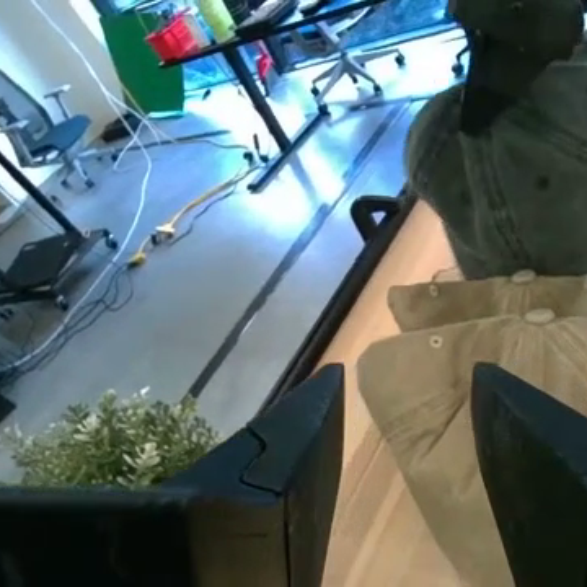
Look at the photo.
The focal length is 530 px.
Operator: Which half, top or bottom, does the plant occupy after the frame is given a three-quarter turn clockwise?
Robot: bottom
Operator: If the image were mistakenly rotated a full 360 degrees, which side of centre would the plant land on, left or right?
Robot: left
